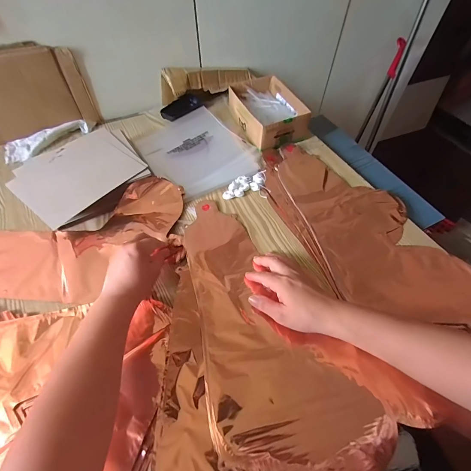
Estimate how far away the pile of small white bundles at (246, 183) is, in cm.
54.2
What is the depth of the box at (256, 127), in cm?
64.8
